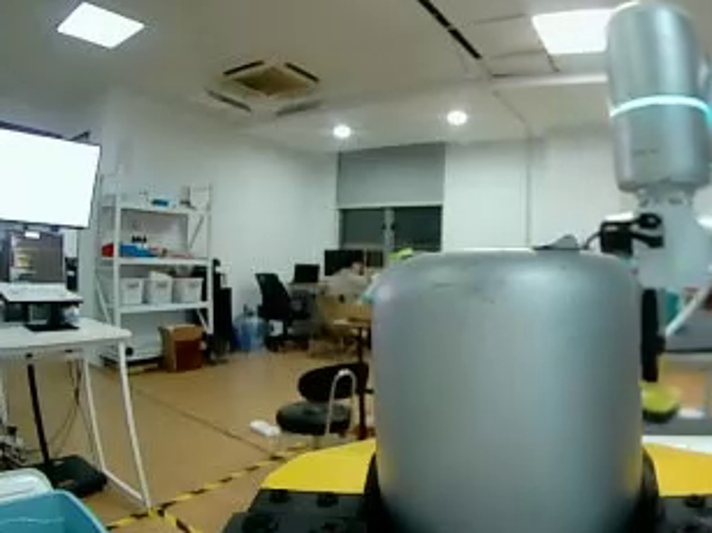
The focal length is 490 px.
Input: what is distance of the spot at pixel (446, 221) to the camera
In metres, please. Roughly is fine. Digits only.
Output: 5.47
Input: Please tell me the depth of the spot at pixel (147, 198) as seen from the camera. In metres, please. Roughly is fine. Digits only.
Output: 4.50
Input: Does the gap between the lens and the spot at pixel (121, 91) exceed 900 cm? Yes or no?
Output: No.
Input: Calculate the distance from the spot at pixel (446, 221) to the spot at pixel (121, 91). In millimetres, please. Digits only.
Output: 3827
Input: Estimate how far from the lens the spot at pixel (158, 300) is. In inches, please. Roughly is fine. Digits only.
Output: 173
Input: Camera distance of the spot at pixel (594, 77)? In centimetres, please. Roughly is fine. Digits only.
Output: 339
